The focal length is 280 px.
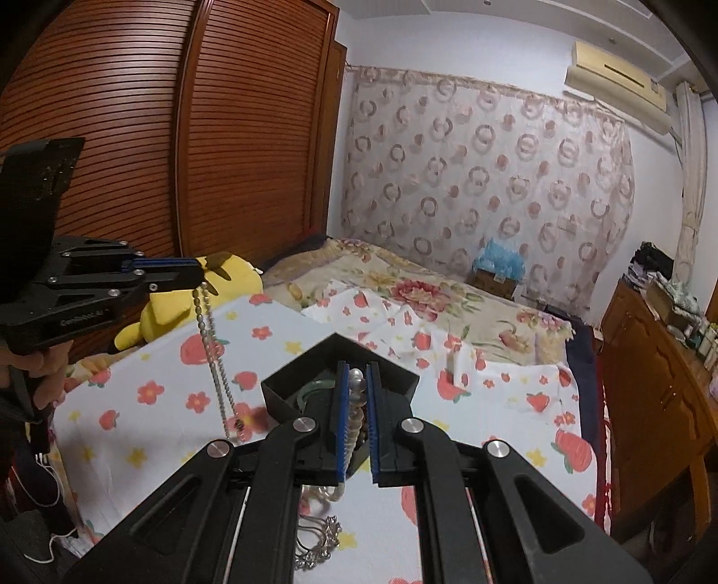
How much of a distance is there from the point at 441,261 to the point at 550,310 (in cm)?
95.2

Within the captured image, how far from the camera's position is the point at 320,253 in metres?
1.331

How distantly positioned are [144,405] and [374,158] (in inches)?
87.62

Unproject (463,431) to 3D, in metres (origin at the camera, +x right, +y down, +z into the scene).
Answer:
(0.133, 0.161, 0.302)

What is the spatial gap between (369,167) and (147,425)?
2254mm

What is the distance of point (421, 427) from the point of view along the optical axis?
0.252 feet

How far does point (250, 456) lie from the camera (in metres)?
0.069

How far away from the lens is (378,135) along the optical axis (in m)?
1.917

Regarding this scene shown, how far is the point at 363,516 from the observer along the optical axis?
207 millimetres

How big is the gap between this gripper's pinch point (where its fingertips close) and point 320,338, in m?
0.321

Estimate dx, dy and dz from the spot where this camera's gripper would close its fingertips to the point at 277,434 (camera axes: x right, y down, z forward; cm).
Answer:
(-2.5, 0.2, -5.6)

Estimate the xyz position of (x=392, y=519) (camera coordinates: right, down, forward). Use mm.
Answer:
(34, 209, 206)

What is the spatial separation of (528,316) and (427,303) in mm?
520

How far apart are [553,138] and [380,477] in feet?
7.110

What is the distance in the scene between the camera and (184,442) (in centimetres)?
24.2

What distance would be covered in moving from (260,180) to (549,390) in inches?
51.98

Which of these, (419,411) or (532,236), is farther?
(532,236)

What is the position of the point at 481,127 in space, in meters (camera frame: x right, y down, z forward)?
(0.880, -1.245, 1.529)

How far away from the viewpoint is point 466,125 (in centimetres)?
157.5

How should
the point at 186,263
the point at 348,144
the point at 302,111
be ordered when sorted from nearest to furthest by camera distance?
the point at 186,263
the point at 302,111
the point at 348,144

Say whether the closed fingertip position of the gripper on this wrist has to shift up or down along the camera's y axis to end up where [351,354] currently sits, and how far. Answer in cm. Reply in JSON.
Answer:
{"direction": "down", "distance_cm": 2.9}

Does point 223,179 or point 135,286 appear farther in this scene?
point 223,179

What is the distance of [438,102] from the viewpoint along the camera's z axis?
5.195 feet

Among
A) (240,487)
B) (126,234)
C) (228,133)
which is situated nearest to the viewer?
(240,487)

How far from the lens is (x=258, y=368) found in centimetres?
36.8

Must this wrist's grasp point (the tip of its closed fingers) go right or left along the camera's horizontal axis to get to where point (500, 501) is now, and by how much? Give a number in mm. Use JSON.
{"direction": "right", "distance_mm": 34}
